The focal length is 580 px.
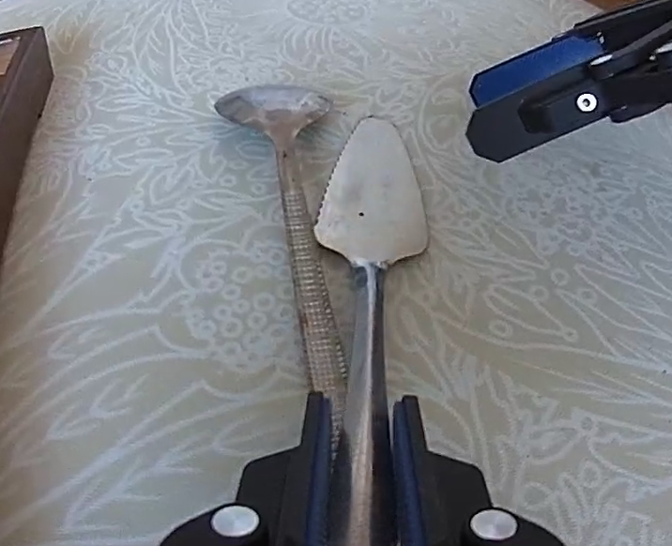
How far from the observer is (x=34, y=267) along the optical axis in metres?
0.17

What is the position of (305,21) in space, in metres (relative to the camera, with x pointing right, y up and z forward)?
(-0.017, 0.134, 0.286)

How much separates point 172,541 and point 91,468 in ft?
0.22

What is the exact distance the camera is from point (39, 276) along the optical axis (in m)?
0.17

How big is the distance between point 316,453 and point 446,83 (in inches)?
7.96

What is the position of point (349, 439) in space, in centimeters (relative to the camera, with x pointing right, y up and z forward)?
(0.3, -3.8, 12.7)

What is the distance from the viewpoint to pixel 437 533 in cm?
7.7

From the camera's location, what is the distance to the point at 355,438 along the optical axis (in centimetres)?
12.6

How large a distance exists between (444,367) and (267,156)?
10.3 cm

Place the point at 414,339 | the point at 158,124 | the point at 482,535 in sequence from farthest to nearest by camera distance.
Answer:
the point at 158,124
the point at 414,339
the point at 482,535

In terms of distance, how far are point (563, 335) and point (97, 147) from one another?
0.592 feet

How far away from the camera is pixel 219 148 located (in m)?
0.21

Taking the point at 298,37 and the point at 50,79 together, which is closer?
the point at 50,79

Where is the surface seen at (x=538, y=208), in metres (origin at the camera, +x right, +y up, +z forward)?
(0.073, 0.023, 0.199)

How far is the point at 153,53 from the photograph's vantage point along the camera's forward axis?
0.26 m

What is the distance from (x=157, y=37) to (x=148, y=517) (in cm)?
23.6

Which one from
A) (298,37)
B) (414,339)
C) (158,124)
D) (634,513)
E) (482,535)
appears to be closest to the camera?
(482,535)

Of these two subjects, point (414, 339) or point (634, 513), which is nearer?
point (634, 513)

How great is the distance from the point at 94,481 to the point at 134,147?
0.13 metres

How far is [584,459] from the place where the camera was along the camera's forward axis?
13.6cm

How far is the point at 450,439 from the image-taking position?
0.457 ft

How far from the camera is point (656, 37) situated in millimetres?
137
